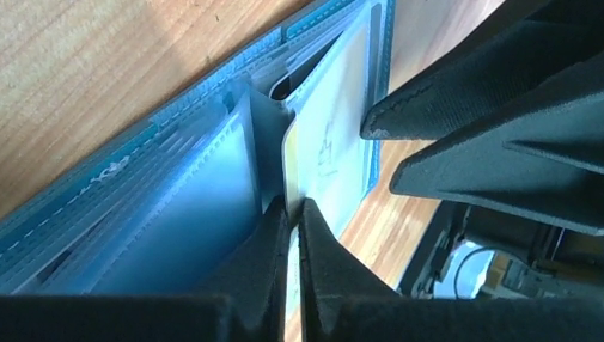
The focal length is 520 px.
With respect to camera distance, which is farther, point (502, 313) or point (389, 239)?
point (389, 239)

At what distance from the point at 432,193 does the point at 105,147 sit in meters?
0.103

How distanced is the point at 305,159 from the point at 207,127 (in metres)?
0.036

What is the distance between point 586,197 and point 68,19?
6.63 inches

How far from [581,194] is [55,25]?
16.9cm

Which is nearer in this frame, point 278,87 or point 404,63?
point 278,87

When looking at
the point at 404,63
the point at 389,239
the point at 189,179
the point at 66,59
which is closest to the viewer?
the point at 66,59

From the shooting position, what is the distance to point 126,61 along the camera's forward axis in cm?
9.5

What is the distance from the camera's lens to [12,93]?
7.9cm

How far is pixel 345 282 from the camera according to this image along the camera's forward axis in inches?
3.32

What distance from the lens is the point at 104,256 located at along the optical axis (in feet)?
0.316

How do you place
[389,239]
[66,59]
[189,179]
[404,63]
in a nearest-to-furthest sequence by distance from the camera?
1. [66,59]
2. [189,179]
3. [404,63]
4. [389,239]

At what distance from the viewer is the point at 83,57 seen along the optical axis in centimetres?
8.7

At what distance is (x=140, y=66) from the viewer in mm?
98

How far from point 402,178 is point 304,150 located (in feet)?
0.115

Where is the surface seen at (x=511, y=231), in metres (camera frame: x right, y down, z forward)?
(0.152, 0.043, 0.379)

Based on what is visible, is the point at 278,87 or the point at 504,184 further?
the point at 504,184

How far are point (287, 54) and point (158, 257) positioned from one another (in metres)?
0.058

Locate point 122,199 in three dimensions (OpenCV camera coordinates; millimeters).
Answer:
(-35, 5, 100)

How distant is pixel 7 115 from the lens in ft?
0.260

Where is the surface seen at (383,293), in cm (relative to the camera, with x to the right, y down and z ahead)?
(1.2, 1.8, 8.0)

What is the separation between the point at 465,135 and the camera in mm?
151

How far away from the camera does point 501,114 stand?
150 mm
